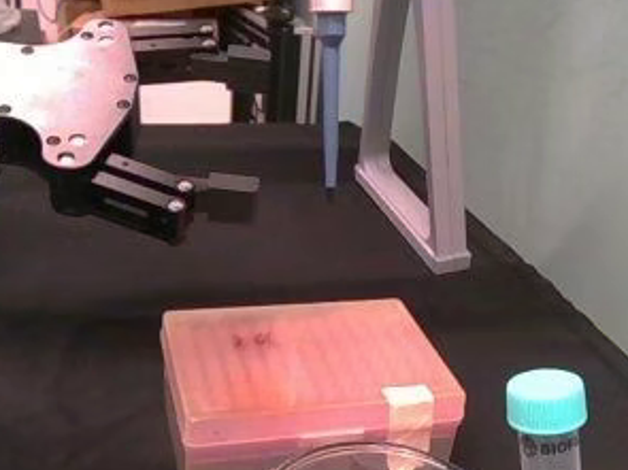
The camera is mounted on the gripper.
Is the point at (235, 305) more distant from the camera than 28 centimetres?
yes

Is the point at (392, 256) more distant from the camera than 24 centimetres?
yes

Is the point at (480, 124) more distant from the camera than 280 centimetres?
no

